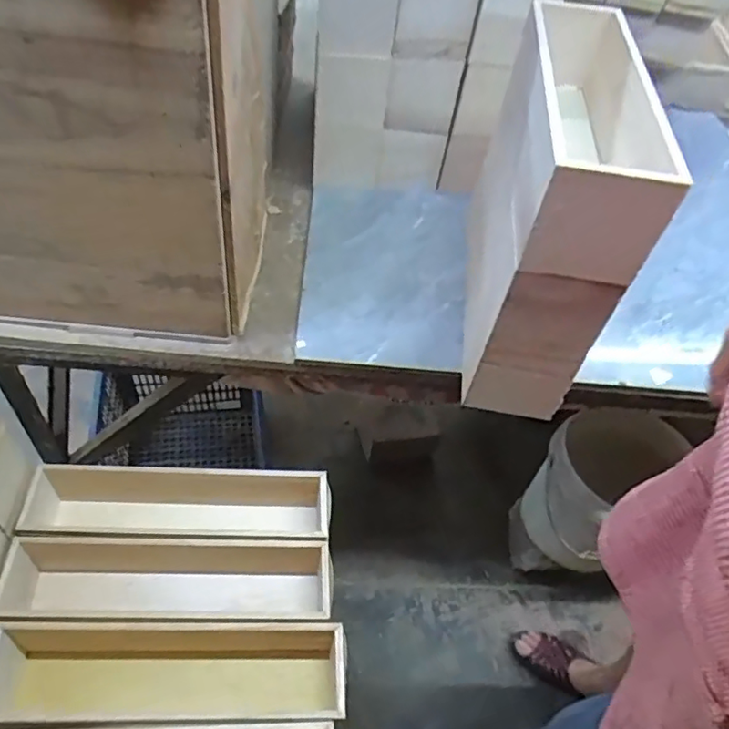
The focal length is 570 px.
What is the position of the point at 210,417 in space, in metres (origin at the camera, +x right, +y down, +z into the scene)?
(-0.388, 0.138, 1.410)

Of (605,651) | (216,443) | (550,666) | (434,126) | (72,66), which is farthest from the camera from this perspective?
(216,443)

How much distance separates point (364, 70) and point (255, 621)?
71.9 cm

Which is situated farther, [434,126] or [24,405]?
[434,126]

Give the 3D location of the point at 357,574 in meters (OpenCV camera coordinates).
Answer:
(-0.016, 0.457, 1.197)

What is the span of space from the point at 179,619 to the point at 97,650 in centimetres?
12.1

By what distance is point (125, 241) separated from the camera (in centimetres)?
59.9

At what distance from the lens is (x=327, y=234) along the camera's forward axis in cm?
85.3

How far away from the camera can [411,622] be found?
1.156 m

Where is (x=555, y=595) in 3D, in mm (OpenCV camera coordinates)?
(408, 501, 1218)

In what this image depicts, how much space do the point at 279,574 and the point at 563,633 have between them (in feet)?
2.428

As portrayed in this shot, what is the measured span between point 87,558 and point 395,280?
0.543 m

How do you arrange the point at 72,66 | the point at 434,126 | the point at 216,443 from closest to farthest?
the point at 72,66, the point at 434,126, the point at 216,443

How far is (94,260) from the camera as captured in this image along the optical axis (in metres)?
0.615

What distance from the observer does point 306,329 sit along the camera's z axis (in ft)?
2.357

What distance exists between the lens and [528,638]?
113.6 cm

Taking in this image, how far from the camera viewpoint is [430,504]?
4.304 feet

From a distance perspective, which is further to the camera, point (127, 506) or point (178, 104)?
point (127, 506)

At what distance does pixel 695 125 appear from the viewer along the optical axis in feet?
3.792

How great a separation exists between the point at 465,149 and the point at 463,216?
9.0cm

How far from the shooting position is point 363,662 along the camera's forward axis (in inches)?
42.62

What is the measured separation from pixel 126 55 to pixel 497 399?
0.474 metres

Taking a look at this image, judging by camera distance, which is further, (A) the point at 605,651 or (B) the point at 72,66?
(A) the point at 605,651
